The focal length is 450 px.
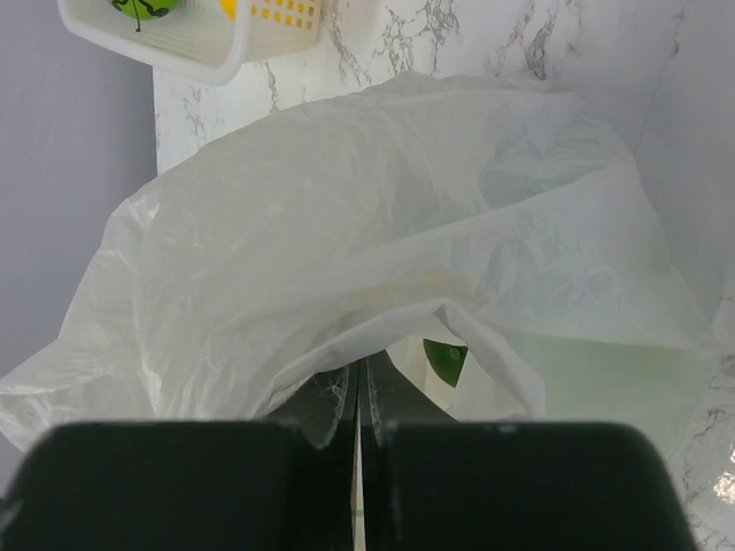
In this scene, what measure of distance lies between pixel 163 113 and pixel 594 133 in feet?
1.778

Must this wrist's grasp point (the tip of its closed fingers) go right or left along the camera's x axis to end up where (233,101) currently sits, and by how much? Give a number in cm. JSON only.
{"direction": "left", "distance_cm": 14.2}

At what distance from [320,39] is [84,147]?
0.417 meters

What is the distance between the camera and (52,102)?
56.9cm

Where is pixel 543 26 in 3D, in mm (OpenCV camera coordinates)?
(109, -152, 271)

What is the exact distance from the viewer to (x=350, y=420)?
77mm

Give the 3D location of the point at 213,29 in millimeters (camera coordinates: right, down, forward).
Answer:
(-159, -259, 465)

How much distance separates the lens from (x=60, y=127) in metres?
0.585

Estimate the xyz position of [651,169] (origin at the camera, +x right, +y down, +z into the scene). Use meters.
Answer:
(0.161, -0.060, 0.250)

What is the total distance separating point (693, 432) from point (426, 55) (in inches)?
11.84

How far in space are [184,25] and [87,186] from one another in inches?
11.57

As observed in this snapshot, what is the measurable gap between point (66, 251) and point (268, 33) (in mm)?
502

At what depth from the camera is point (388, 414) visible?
8.0cm

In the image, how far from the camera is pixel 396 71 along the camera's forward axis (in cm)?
34.5

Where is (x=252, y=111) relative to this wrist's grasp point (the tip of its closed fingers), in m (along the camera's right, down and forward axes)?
(-0.118, -0.195, 0.323)

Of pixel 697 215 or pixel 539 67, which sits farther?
pixel 539 67

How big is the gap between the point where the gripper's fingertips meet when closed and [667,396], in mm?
217

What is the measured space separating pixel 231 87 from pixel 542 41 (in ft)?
1.109

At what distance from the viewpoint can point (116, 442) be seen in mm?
33

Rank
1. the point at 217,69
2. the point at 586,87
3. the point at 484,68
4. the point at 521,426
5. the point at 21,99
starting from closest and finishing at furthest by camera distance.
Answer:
1. the point at 521,426
2. the point at 586,87
3. the point at 484,68
4. the point at 217,69
5. the point at 21,99

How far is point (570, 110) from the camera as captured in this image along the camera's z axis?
0.836ft

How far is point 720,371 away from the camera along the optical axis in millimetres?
249

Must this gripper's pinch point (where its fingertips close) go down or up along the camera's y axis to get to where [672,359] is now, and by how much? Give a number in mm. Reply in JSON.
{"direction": "down", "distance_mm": 27}

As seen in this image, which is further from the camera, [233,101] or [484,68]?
[233,101]

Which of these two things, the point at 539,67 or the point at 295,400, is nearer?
the point at 295,400

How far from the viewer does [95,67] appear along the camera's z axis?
590 millimetres

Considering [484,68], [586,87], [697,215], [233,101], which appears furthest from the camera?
[233,101]
